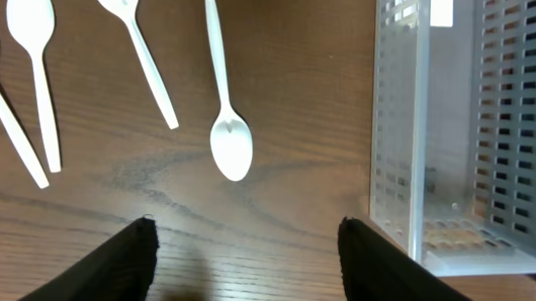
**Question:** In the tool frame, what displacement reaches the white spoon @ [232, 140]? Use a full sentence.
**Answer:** The hand-frame displacement from the fingertips to the white spoon @ [232, 140] is 0.011 meters left, 0.077 meters down and 0.191 meters forward.

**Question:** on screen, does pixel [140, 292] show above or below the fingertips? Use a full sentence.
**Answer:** In the frame, pixel [140, 292] is below the fingertips.

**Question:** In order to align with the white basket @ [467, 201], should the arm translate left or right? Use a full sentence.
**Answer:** To reach the white basket @ [467, 201], the hand has to go right.

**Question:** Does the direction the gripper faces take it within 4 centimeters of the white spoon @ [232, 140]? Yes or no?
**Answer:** No

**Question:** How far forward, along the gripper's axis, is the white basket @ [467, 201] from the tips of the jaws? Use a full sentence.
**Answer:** Ignoring sideways offset, the white basket @ [467, 201] is ahead of the fingertips along the gripper's pointing direction by 0.186 meters.

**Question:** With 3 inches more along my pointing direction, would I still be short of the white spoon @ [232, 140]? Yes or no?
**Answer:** Yes

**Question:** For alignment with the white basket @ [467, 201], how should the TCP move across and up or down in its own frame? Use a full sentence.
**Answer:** The sideways and vertical offset from the gripper's axis to the white basket @ [467, 201] is 0.223 meters right and 0.144 meters down.

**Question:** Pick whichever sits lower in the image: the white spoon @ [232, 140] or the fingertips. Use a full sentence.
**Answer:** The fingertips are lower in the image.

